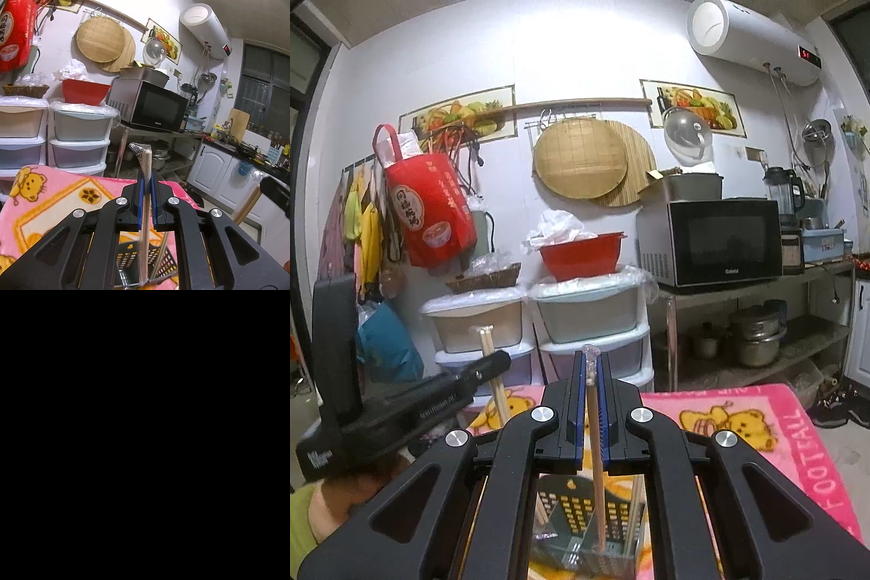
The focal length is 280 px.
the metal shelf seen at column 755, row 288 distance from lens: 77.0 cm
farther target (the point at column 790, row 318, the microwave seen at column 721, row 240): the point at column 790, row 318
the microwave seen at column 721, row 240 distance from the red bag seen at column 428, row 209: 93.9 cm
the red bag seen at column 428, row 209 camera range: 77.7 cm
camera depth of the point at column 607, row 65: 99.1 cm
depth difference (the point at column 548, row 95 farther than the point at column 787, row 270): 15.2 cm
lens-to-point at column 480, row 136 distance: 98.8 cm
